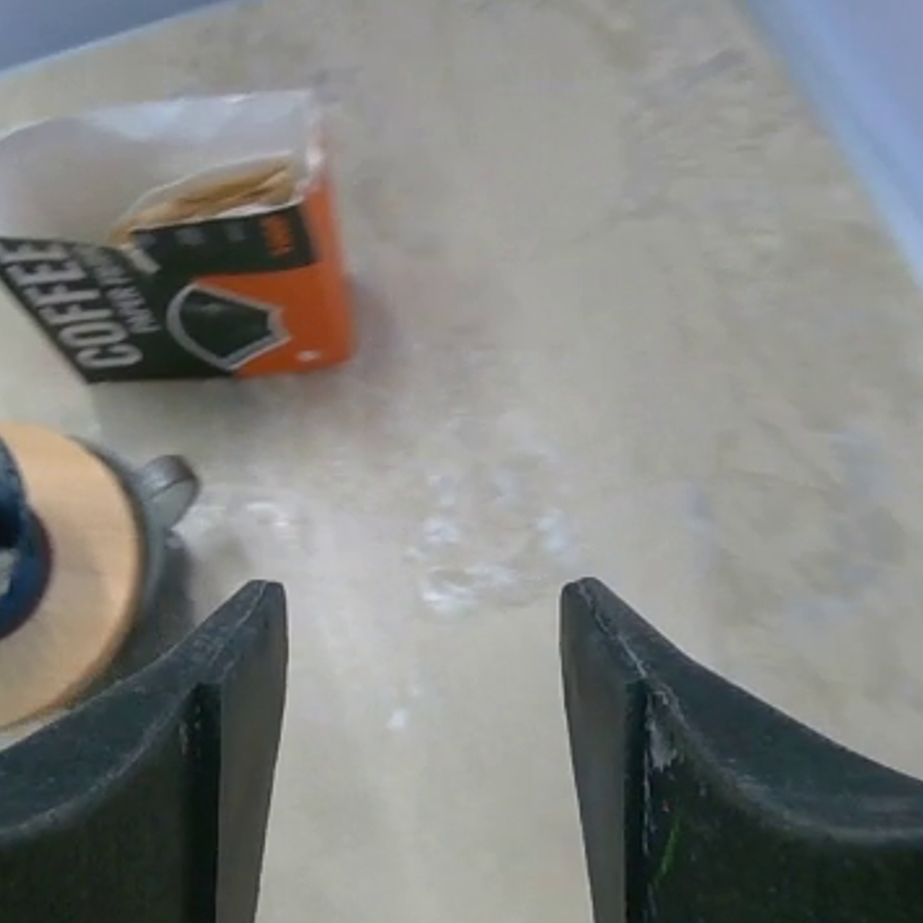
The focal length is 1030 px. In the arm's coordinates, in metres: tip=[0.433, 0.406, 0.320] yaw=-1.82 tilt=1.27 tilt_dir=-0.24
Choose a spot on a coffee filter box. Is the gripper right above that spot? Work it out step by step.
Coffee filter box: pixel (162, 235)
Going straight down, the gripper lands at: (444, 789)
Gap right in the image ≈ -0.107 m
Gap up in the image ≈ 0.194 m
Image right, in the arm's axes = (cos(yaw), sin(yaw)) = (cos(-1.82), sin(-1.82)) = (-0.247, -0.969)
Image up, in the arm's axes = (-sin(yaw), cos(yaw)) = (0.969, -0.247)
Move = gap right · image right + gap up · image up = -0.107 · (-0.247, -0.969) + 0.194 · (0.969, -0.247) = (0.214, 0.056) m
Target = tip + move = (0.433, 0.406) + (0.214, 0.056) = (0.647, 0.462) m
Distance to move = √(0.214² + 0.056²) = 0.221 m
Lined up (within 0.02 m)? 0.221 ≥ 0.02, so no
